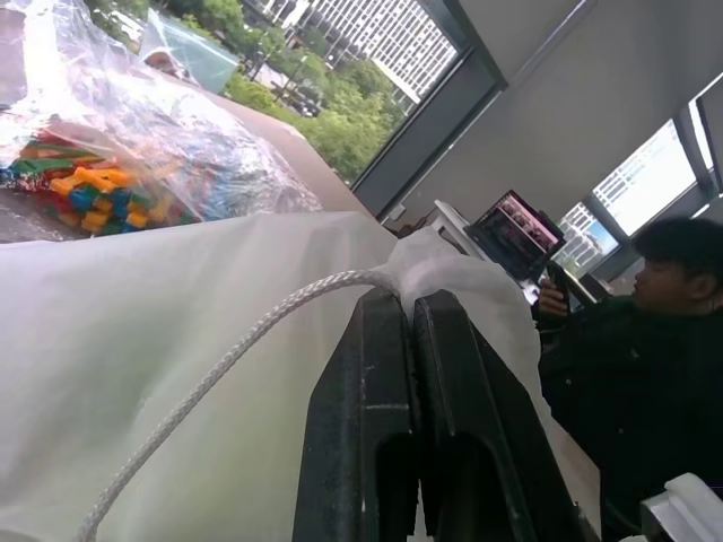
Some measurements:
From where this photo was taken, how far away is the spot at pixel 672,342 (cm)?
88.1
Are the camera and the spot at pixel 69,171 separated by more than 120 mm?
Yes
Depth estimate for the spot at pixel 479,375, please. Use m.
0.066
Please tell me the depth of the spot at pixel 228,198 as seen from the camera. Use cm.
36.2
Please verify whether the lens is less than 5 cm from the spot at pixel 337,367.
No
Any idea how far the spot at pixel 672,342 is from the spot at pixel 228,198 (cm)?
90.5
